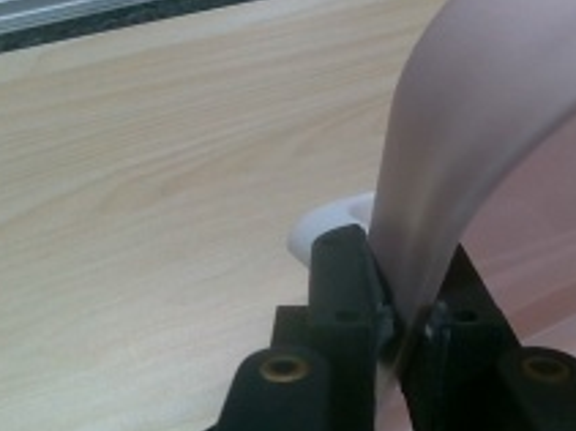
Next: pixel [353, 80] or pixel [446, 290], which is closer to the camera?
pixel [446, 290]

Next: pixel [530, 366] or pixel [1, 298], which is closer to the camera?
pixel [530, 366]

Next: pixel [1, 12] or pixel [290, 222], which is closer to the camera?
pixel [290, 222]

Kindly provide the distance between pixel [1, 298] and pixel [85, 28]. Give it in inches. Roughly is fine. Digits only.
36

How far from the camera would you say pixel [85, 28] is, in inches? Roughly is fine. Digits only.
44

